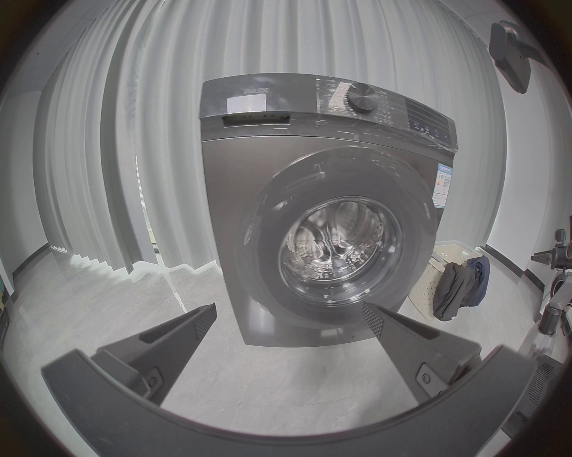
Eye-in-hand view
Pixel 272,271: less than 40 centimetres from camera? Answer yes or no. yes
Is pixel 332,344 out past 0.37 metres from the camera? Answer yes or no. yes
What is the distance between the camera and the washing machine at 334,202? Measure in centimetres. 28.2
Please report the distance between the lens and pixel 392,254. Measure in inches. 13.9
